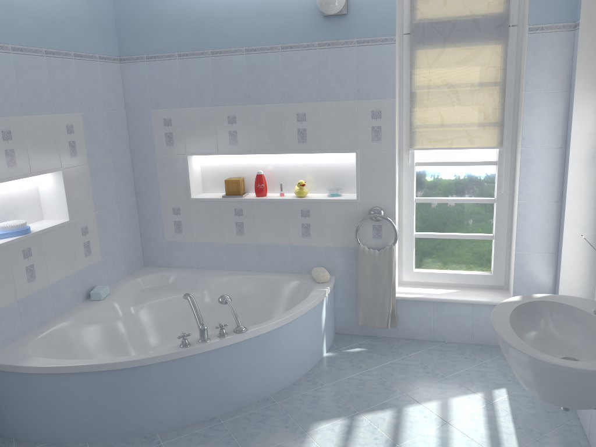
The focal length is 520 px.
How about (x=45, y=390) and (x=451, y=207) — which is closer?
(x=45, y=390)

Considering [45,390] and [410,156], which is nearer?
[45,390]

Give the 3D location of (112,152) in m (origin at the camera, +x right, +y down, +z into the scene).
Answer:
(-1.33, -0.51, 3.69)

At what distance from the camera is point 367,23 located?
128 inches

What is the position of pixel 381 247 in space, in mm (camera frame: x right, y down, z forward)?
(577, 163, 3563)

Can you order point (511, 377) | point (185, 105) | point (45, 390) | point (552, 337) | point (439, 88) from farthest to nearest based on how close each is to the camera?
point (185, 105) > point (439, 88) > point (511, 377) > point (45, 390) > point (552, 337)

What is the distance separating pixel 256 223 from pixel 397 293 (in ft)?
3.68

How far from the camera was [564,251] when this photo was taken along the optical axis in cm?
316

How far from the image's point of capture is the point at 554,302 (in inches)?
83.1

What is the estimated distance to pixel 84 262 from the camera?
342 centimetres

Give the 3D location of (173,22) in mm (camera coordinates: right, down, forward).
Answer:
(-866, -1395, 3580)

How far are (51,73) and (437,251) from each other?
2.77 meters

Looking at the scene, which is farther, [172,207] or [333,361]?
[172,207]

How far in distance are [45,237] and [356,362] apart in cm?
208

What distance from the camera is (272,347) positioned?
3.00 meters

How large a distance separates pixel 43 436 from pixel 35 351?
1.48ft

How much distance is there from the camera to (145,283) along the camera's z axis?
3884 mm

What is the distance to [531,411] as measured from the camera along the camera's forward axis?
278cm

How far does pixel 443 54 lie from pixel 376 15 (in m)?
0.51

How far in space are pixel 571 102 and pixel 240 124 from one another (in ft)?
6.85

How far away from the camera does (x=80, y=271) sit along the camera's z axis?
11.1 feet

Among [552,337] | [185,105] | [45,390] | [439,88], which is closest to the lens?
[552,337]

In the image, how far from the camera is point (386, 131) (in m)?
3.37
